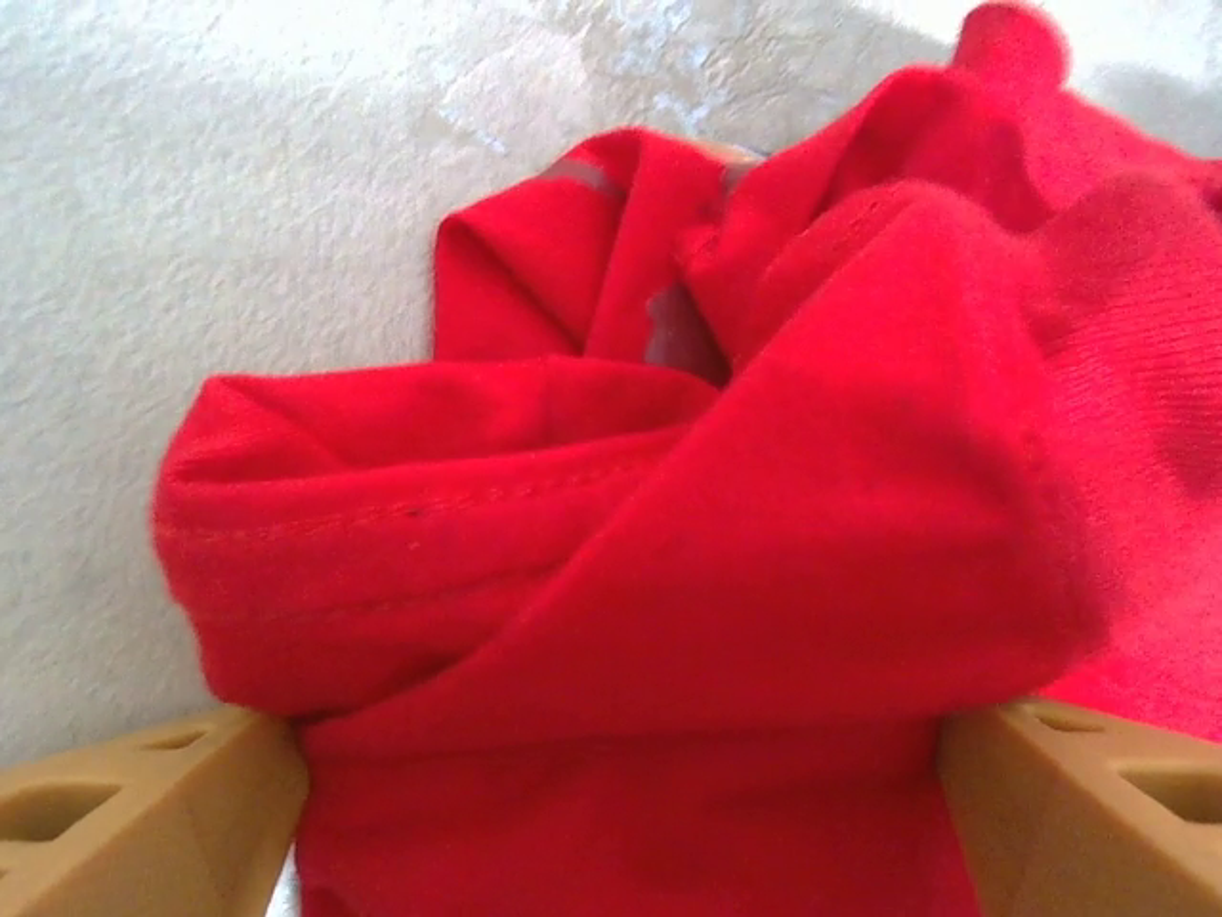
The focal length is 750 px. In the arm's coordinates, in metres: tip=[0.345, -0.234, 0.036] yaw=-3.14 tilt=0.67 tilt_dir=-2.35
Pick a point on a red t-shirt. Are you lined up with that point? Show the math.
Red t-shirt: at (631, 633)
Spot straight below the gripper: (609, 725)
Gap right in the image: about -0.010 m (measured in the arm's xy plane; from this camera angle, the point appears right of the landing spot)
Gap up in the image: about 0.017 m
Image right, in the arm's axes = (cos(yaw), sin(yaw)) = (cos(-3.14), sin(-3.14)) = (-1.000, -0.002)
Image up, in the arm's axes = (-sin(yaw), cos(yaw)) = (0.002, -1.000)
Move = gap right * image right + gap up * image up = -0.010 * (-1.000, -0.002) + 0.017 * (0.002, -1.000) = (0.010, -0.017) m
New position = tip + move = (0.345, -0.234) + (0.010, -0.017) = (0.355, -0.251) m
Length of the move = sqrt(0.010^2 + (-0.017)^2) = 0.01972 m
Lined up (within 0.02 m)? 0.01972 < 0.02, so yes
